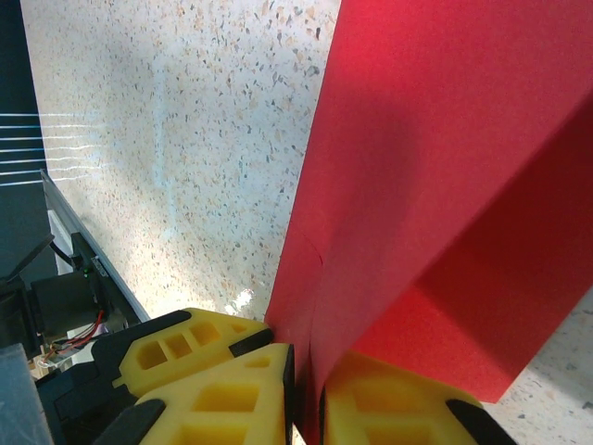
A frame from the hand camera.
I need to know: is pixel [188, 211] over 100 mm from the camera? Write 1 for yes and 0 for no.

1

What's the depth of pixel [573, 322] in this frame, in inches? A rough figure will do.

about 3 in

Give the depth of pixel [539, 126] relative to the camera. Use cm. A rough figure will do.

about 7 cm

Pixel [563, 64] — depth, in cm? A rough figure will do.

about 6 cm

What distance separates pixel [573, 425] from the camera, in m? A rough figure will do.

about 0.09 m

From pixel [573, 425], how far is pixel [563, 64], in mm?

about 84 mm

